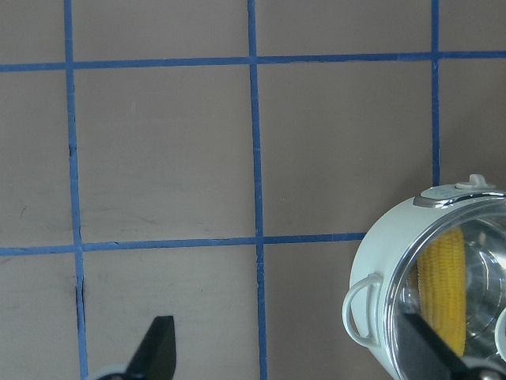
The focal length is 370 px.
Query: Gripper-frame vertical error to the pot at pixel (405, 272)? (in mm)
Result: down by 46 millimetres
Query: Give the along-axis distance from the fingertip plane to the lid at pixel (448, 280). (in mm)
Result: approx. 232 millimetres
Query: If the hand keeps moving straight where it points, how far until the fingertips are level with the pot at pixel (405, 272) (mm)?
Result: approx. 203 millimetres
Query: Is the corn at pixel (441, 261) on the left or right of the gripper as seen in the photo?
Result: right
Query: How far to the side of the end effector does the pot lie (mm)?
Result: right by 138 millimetres
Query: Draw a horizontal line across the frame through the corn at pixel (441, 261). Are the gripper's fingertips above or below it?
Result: below
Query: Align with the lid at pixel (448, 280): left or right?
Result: right
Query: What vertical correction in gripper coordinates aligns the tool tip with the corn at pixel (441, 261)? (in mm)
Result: down by 44 millimetres
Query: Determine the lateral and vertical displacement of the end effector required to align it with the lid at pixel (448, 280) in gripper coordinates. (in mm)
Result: right by 199 millimetres, down by 65 millimetres
